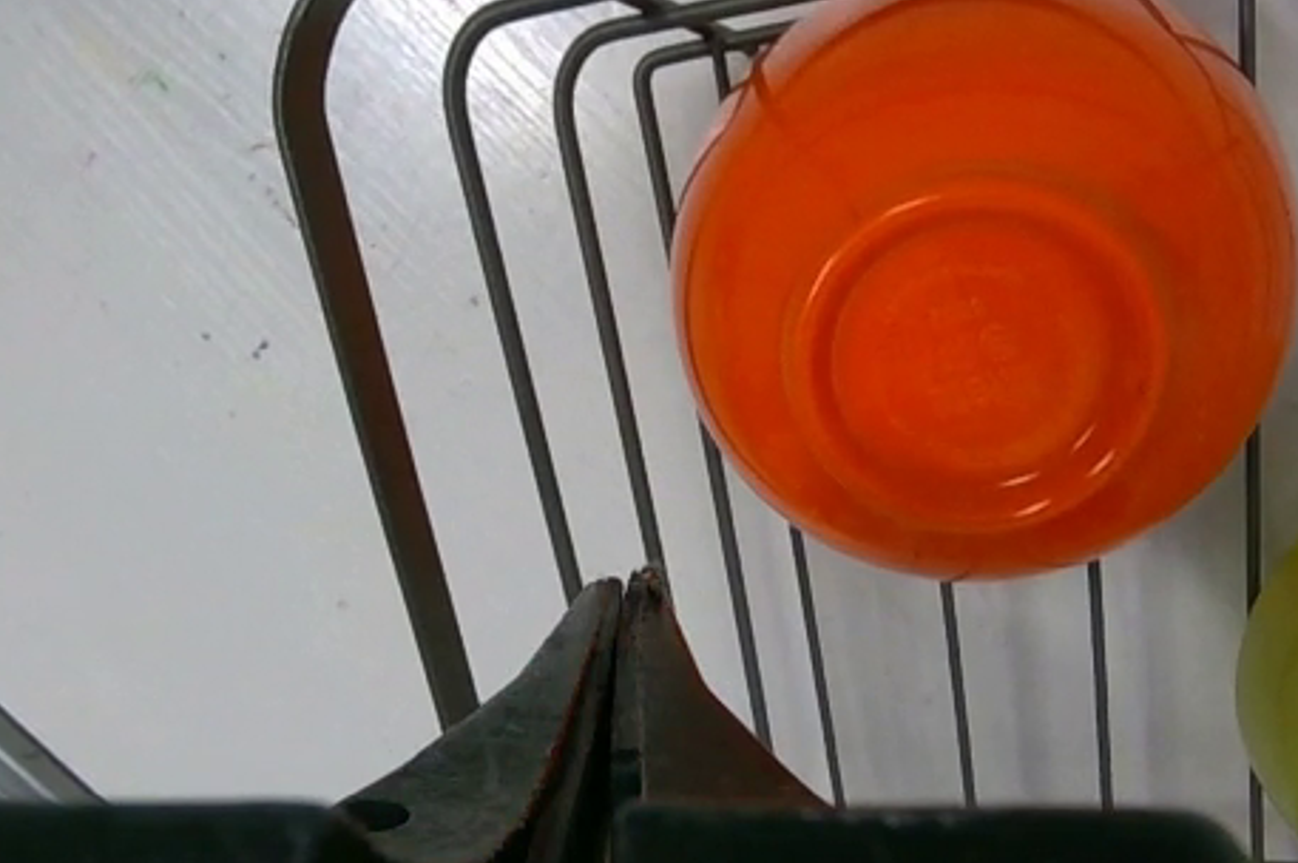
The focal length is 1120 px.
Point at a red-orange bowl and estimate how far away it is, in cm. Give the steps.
Pixel: (984, 265)
Edge pixels: (680, 339), (1290, 214)
Apparent size = sqrt((1290 - 680)**2 + (339 - 214)**2) = 623 px
Physical size ~ 8.8 cm
Depth = focal length * physical size / apparent size = 1120 * 8.8 / 623 = 15.8 cm
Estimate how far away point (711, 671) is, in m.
0.288
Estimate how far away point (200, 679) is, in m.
0.339
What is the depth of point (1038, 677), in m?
0.260
